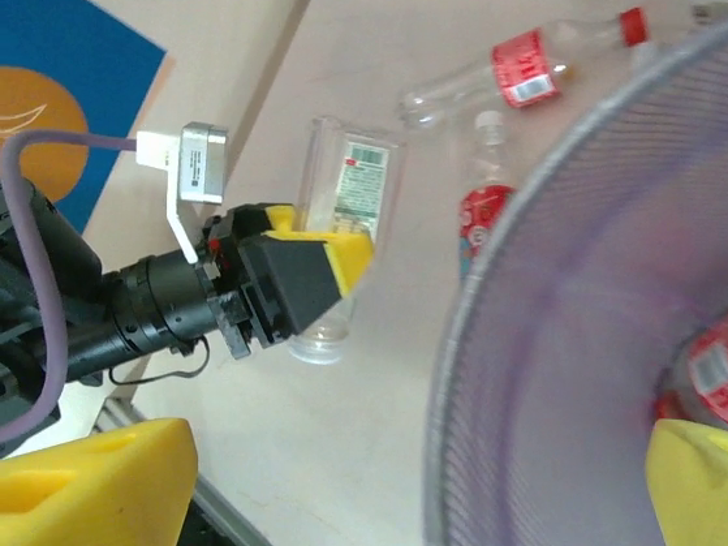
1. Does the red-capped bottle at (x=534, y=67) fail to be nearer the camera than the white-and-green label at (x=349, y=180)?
Yes.
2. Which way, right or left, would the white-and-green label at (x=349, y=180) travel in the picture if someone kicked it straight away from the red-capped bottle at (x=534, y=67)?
Left.
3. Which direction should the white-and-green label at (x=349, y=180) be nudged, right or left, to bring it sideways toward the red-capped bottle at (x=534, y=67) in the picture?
Right.
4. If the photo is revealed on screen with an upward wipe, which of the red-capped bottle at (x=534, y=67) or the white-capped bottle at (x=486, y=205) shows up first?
The white-capped bottle.
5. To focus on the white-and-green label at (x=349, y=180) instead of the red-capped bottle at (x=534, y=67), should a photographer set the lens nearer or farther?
Nearer.
